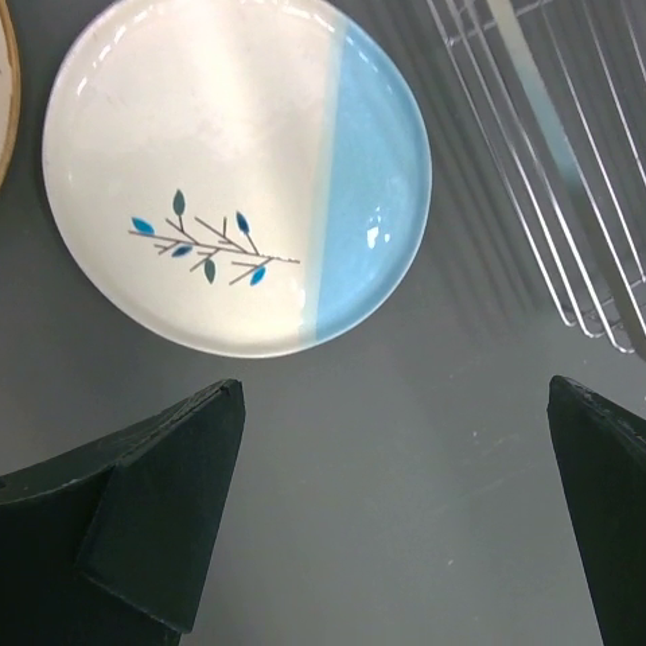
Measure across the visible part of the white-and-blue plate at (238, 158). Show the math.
Real span ≈ 21.0 cm
Edges: (45, 178), (431, 178)
Apparent span = 431 − 45 = 386 px
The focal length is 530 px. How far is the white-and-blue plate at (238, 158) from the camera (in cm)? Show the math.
Depth = focal length × real span ÷ apparent span = 530 × 21.0 ÷ 386 = 28.8 cm
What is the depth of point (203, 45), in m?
0.28
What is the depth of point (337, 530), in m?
0.34
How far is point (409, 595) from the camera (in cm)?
36.0
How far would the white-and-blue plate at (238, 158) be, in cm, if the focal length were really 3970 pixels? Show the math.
Depth = focal length × real span ÷ apparent span = 3970 × 21.0 ÷ 386 = 216.0 cm
